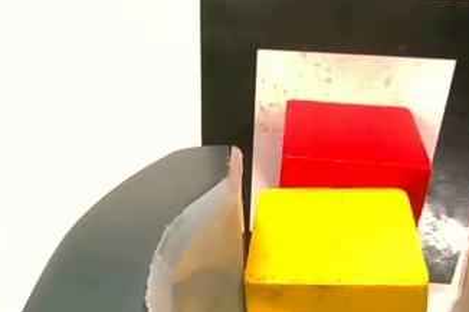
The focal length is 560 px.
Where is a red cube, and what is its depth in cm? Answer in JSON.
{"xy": [357, 147], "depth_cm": 15.2}
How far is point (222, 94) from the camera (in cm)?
17.8
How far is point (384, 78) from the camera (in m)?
0.168
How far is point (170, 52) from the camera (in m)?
0.172
